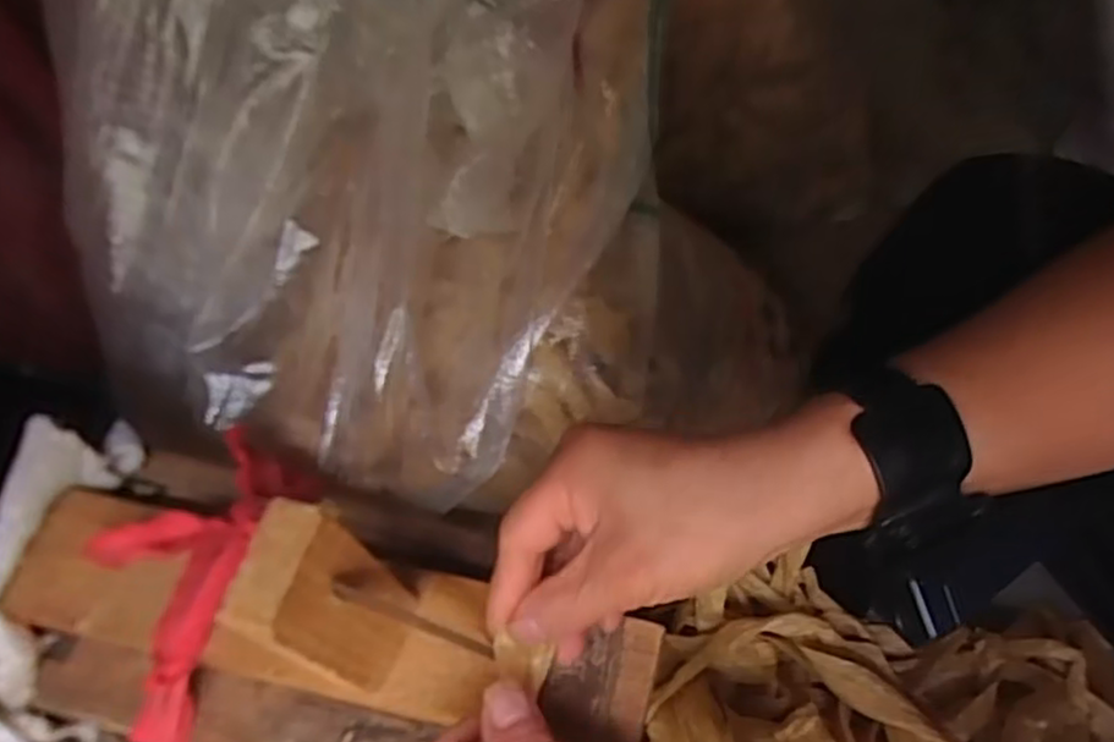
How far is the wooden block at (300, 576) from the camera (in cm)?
31.0
